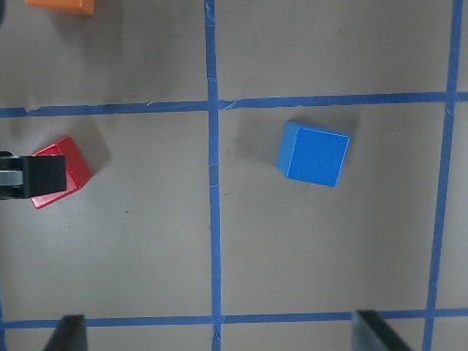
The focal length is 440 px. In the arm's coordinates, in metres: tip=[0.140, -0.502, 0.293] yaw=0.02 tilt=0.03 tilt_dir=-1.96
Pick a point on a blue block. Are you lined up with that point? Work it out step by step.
Blue block: pixel (312, 151)
Where the gripper would land: (200, 180)
Gap right in the image ~ 0.101 m
Gap up in the image ~ 0.034 m
Image right, in the arm's axes = (cos(yaw), sin(yaw)) = (cos(0.02), sin(0.02)) = (1.000, 0.020)
Image up, in the arm's axes = (-sin(yaw), cos(yaw)) = (-0.020, 1.000)
Move = gap right * image right + gap up * image up = 0.101 * (1.000, 0.020) + 0.034 * (-0.020, 1.000) = (0.100, 0.036) m
Target = tip + move = (0.140, -0.502) + (0.100, 0.036) = (0.240, -0.466) m
Distance to move = sqrt(0.100**2 + 0.036**2) = 0.106 m
Lined up (within 0.02 m)? 0.106 >= 0.02, so no
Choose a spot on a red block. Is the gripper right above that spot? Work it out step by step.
Red block: pixel (76, 169)
Where the gripper would land: (200, 180)
Gap right in the image ~ -0.119 m
Gap up in the image ~ 0.018 m
Image right, in the arm's axes = (cos(yaw), sin(yaw)) = (cos(0.02), sin(0.02)) = (1.000, 0.020)
Image up, in the arm's axes = (-sin(yaw), cos(yaw)) = (-0.020, 1.000)
Move = gap right * image right + gap up * image up = -0.119 * (1.000, 0.020) + 0.018 * (-0.020, 1.000) = (-0.119, 0.016) m
Target = tip + move = (0.140, -0.502) + (-0.119, 0.016) = (0.021, -0.486) m
Distance to move = sqrt((-0.119)**2 + 0.016**2) = 0.120 m
Lined up (within 0.02 m)? 0.120 >= 0.02, so no
